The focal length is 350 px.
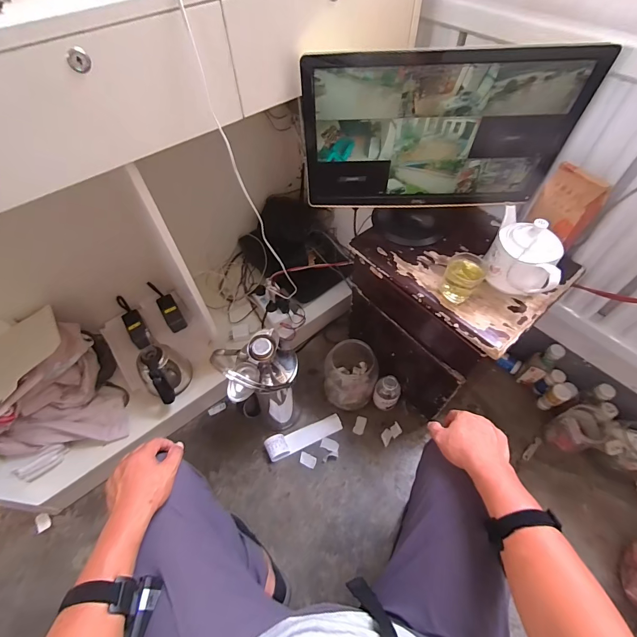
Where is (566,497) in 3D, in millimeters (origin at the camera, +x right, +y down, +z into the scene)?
(649, 469, 904)

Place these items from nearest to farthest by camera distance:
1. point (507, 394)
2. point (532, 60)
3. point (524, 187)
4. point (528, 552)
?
point (528, 552), point (532, 60), point (524, 187), point (507, 394)

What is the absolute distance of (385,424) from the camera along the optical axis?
105.2cm

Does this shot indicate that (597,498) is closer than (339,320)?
Yes

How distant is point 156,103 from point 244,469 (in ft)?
2.978

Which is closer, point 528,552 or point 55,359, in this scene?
point 528,552

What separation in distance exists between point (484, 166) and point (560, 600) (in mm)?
693

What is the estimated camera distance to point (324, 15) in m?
0.545

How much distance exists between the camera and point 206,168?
100.6 centimetres

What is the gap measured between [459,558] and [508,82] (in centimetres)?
73.5

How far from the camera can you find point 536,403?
43.17 inches

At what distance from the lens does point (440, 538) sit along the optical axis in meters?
0.501

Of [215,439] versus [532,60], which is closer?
[532,60]

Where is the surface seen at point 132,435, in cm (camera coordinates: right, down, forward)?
(-52.8, 33.3, 97.9)

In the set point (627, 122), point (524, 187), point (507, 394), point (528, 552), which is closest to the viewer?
point (528, 552)

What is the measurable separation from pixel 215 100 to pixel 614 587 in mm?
1297

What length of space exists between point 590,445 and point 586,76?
89.0 centimetres

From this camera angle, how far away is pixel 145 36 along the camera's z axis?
43.1cm

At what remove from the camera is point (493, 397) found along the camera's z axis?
109.7cm

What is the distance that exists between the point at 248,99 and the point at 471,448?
63.6 centimetres

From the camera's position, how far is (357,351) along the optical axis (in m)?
1.126

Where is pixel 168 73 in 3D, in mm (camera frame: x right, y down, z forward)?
(-205, -334, 471)

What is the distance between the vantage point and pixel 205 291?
1.224 m
